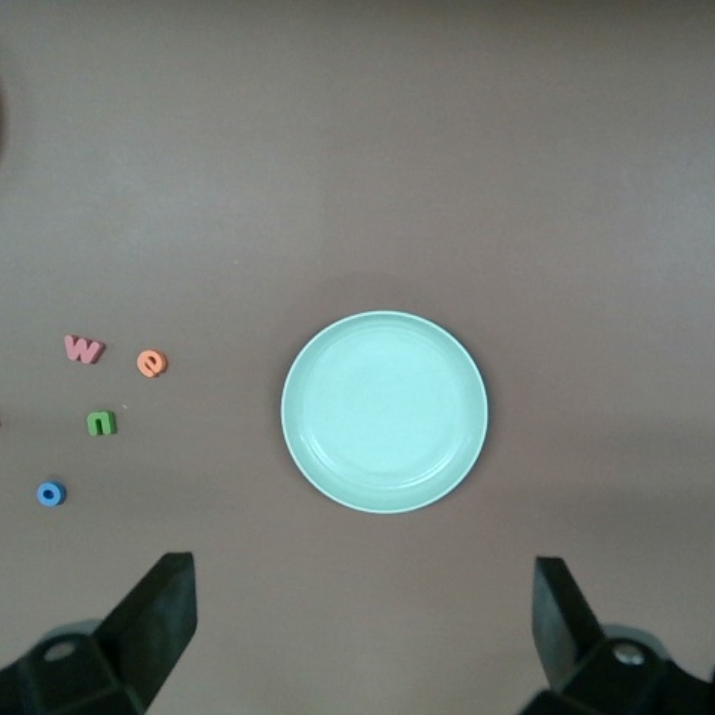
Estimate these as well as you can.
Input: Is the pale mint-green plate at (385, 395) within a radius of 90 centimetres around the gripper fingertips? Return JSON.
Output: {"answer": true}
